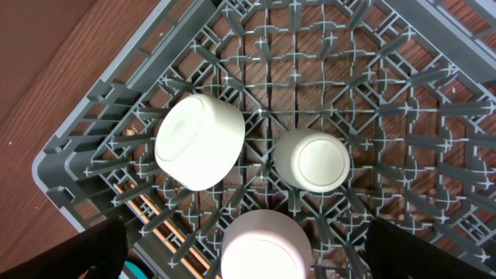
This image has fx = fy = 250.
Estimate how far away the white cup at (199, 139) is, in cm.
28.4
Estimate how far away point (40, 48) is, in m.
0.40
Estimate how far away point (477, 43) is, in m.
0.27
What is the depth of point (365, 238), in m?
0.35
